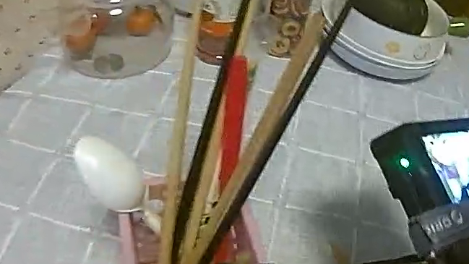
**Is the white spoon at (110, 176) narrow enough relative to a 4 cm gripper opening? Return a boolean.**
true

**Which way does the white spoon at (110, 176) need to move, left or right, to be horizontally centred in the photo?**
right

